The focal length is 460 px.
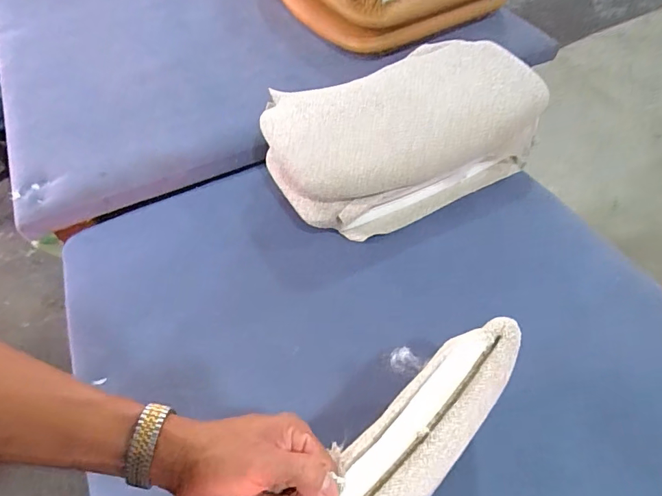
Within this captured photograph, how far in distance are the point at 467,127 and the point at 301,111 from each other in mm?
245

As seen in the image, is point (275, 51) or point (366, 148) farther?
point (275, 51)

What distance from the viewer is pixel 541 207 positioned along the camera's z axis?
70.1 cm

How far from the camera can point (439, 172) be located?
68.3cm

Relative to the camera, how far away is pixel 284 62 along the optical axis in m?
0.940

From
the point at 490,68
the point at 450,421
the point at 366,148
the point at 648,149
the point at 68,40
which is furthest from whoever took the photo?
the point at 648,149

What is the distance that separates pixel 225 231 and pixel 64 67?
63.0 cm

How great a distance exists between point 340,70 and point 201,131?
11.62 inches

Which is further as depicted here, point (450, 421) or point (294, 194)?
point (294, 194)

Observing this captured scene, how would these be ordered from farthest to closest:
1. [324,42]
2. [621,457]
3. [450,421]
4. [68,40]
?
[68,40], [324,42], [621,457], [450,421]

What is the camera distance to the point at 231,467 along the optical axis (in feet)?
0.965

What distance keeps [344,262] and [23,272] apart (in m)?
1.521

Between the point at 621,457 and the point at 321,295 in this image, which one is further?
the point at 321,295

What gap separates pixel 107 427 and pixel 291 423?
0.124 metres

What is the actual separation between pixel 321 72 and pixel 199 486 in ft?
2.543

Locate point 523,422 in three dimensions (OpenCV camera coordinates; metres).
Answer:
(0.225, 0.204, 0.533)

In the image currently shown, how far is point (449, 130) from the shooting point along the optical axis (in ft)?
2.150

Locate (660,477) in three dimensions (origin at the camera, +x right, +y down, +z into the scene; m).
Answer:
(0.354, 0.246, 0.488)

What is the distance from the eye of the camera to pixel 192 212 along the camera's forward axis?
76.1 cm

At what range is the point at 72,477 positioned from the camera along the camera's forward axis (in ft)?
1.671

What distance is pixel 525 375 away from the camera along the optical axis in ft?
1.847

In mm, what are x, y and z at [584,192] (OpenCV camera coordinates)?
(946, -208, 1695)

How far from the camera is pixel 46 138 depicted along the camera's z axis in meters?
0.845
